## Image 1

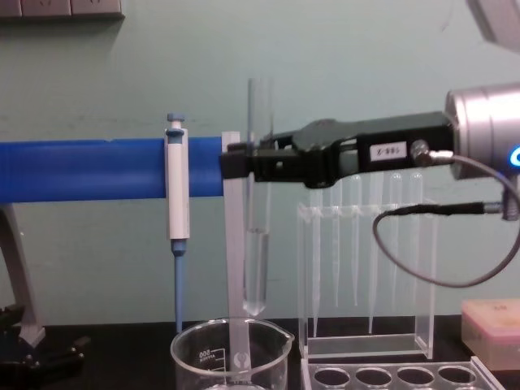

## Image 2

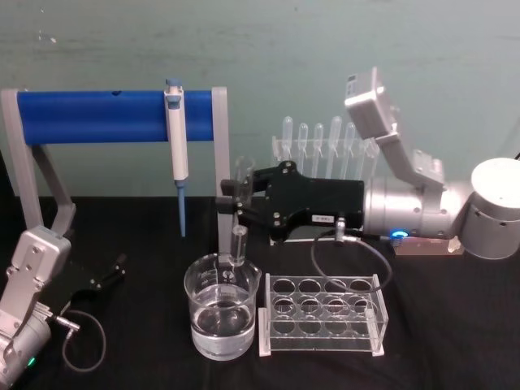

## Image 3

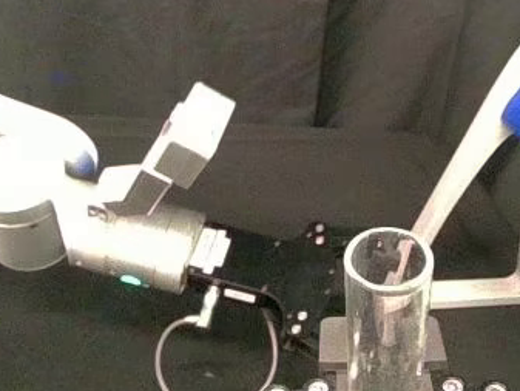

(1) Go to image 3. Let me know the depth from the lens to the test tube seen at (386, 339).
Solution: About 14.6cm from the camera.
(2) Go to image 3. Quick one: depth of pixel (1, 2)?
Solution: It's about 76.0cm away.
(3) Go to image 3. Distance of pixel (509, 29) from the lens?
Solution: It's roughly 77.9cm from the lens.
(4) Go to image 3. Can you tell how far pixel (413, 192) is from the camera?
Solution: Maybe 74.6cm.
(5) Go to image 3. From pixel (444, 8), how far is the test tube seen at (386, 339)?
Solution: It comes to 71.5cm.
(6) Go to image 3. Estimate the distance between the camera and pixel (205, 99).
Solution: Depth: 31.7cm.
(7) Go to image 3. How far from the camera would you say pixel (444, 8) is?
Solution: Somewhere near 76.7cm.
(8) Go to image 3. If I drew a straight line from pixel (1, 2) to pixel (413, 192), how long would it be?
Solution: roughly 55.6cm
